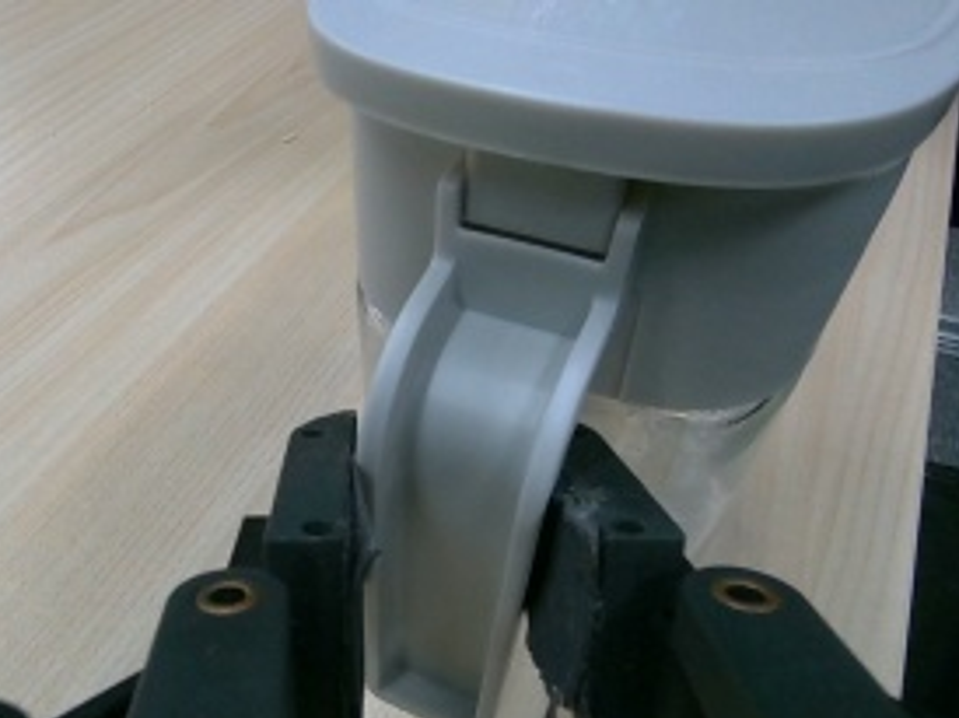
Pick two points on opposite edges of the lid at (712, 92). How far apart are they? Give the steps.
Physical span ≈ 5.2 cm
Edges: (337, 92), (953, 92)
Span in pixels = 953 − 337 = 616 px
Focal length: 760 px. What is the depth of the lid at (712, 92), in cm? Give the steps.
Depth = focal length × physical span ÷ span in pixels = 760 × 5.2 ÷ 616 = 6.4 cm
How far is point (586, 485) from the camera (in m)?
0.082
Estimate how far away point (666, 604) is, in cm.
7.4
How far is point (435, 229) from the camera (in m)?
0.083
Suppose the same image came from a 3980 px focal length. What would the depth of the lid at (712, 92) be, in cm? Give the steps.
Depth = focal length × physical span ÷ span in pixels = 3980 × 5.2 ÷ 616 = 33.6 cm
